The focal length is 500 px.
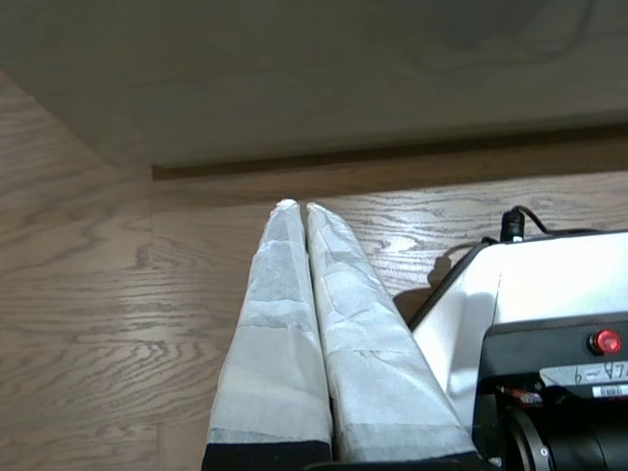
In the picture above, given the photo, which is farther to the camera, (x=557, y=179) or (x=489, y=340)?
(x=557, y=179)

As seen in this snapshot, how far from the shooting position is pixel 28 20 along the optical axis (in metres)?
0.436

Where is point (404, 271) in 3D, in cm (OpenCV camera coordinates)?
(14.9, 6.2, 87.0)

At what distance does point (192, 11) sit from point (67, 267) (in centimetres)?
57.2

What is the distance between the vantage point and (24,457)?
80.3 cm

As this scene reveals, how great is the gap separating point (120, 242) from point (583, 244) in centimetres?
69.6

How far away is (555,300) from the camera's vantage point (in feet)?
2.003

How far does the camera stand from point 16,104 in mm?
909

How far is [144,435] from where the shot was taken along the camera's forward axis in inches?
31.95

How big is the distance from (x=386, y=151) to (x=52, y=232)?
60.9cm

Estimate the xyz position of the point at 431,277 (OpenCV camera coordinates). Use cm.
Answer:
(19.3, 7.1, 86.7)

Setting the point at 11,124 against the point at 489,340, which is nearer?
the point at 489,340

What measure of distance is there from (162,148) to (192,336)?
31.6 cm

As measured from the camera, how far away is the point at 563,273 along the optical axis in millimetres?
617

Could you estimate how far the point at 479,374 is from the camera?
0.598m

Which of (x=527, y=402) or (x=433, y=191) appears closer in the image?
(x=527, y=402)

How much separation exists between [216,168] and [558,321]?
57.1 centimetres

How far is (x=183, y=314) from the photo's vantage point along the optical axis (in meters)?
0.845

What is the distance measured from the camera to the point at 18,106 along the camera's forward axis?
909mm

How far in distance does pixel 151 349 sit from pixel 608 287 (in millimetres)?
662

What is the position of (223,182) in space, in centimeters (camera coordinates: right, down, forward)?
(-16.2, -9.3, 88.5)
